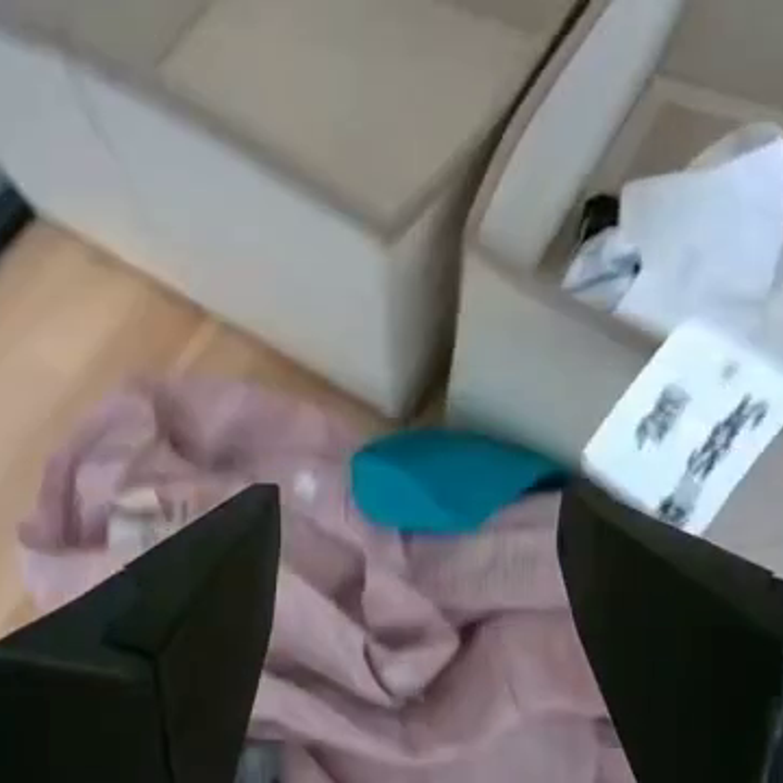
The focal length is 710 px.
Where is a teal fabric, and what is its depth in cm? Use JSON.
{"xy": [438, 477], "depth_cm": 28.8}
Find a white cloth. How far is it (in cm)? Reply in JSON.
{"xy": [742, 270], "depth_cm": 32.8}
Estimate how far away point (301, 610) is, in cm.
30.2
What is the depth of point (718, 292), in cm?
32.4
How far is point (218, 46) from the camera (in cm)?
48.8
